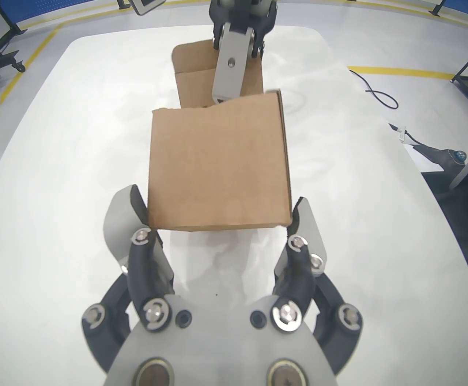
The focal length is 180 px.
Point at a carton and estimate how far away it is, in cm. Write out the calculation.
Location: (220, 164)
Edge pixels: (151, 137), (284, 133)
Apparent size = √((284 − 151)² + (137 − 133)²) = 133 px
Physical size ≈ 8.3 cm
Distance from the camera = focal length × physical size ÷ apparent size = 180 × 8.3 ÷ 133 = 11.2 cm
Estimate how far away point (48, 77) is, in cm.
30.9
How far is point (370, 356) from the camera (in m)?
0.14
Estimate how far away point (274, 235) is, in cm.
18.3
